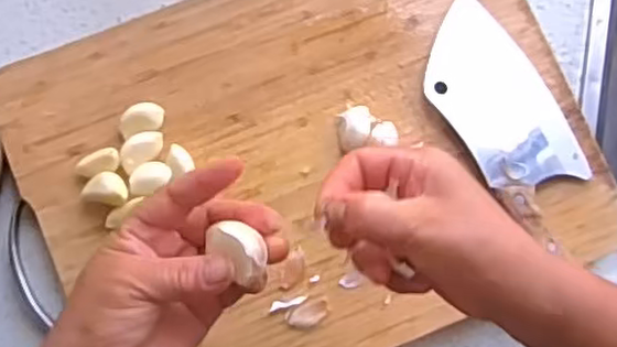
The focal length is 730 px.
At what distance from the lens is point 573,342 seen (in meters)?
0.341

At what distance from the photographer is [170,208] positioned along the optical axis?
387 mm

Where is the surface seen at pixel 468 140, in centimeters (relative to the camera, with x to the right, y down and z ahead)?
(11.5, -2.4, 51.9)

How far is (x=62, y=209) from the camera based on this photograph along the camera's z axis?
0.534 metres

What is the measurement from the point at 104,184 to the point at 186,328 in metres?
0.163

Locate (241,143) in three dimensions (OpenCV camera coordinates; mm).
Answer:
(-47, -22, 538)

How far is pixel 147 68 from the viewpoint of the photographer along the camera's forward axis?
0.550 metres

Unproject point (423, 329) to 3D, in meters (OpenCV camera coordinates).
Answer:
(0.082, 0.111, 0.515)

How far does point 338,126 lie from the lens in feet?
1.749

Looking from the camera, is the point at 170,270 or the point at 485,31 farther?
the point at 485,31

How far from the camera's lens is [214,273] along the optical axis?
1.196ft

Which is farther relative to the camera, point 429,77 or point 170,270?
point 429,77

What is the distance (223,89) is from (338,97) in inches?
3.33

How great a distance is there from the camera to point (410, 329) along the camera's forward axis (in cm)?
51.2

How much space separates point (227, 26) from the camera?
553 mm

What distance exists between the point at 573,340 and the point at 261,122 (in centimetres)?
28.2

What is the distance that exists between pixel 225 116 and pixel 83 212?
0.392ft

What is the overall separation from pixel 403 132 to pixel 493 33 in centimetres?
10.3

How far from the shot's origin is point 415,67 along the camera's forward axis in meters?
0.540

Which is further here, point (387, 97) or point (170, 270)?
point (387, 97)

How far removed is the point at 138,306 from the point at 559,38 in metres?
0.383
